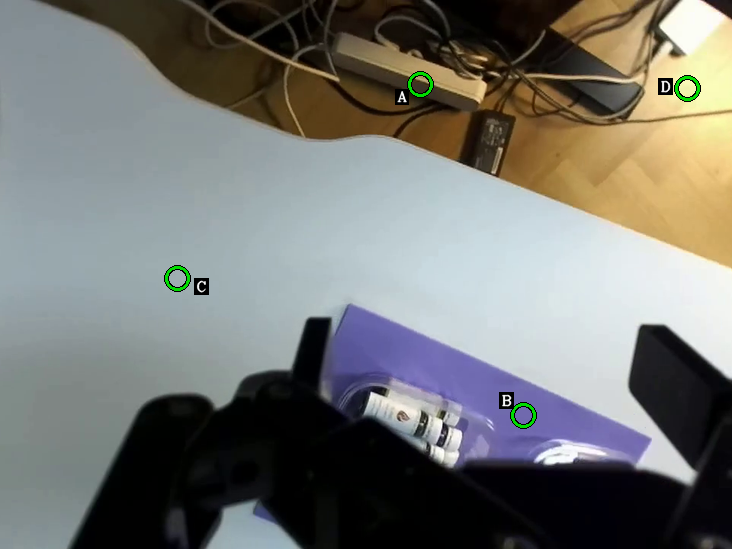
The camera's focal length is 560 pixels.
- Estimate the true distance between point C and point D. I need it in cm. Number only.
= 113.5
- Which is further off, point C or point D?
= point D
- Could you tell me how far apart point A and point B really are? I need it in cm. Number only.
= 78.2
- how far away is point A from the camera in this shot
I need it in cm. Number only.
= 112.5
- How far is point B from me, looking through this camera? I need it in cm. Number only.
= 54.5
